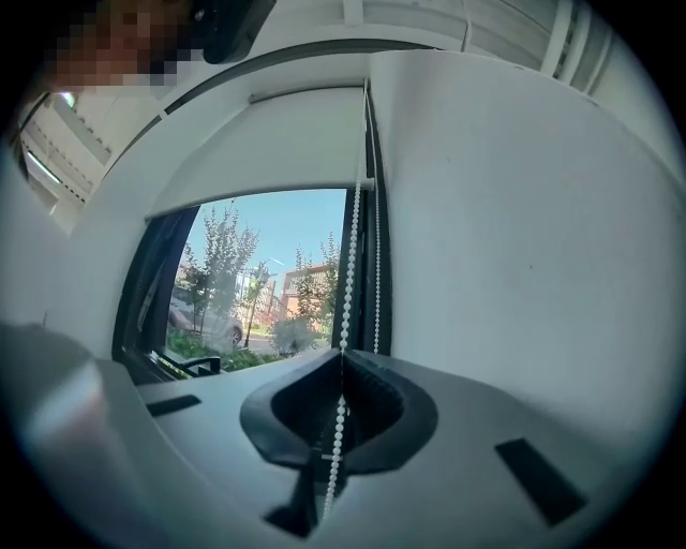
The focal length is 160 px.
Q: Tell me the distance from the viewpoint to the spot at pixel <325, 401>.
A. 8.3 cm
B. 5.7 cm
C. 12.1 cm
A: A
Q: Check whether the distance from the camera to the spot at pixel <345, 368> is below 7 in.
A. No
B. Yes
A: B
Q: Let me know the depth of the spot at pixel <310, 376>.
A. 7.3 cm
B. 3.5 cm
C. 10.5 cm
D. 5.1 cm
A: A
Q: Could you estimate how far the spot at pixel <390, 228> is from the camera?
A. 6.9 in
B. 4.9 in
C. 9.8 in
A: C
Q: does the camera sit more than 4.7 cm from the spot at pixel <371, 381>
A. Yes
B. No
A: A
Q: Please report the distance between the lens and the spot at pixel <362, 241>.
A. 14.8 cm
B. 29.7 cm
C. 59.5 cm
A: B
